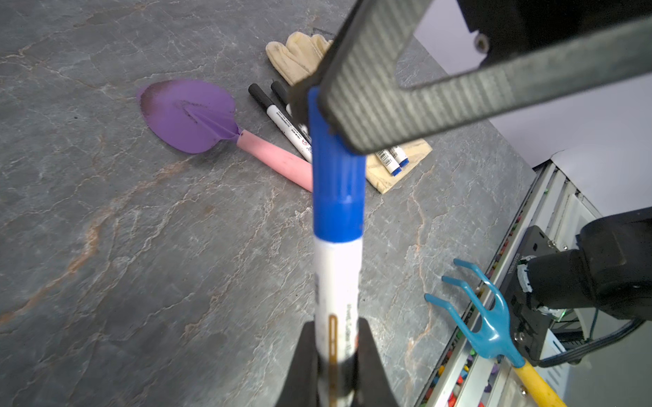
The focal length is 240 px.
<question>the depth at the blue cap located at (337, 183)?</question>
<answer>From the lens, the blue cap located at (337, 183) is about 52 millimeters away.</answer>
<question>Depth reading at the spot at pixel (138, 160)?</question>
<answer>From the lens, the spot at pixel (138, 160) is about 215 millimeters away.</answer>
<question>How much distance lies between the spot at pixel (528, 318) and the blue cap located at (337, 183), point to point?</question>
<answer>The straight-line distance between the spot at pixel (528, 318) and the blue cap located at (337, 183) is 358 millimeters.</answer>
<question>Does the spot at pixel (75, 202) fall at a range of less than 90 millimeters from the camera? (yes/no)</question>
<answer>no</answer>
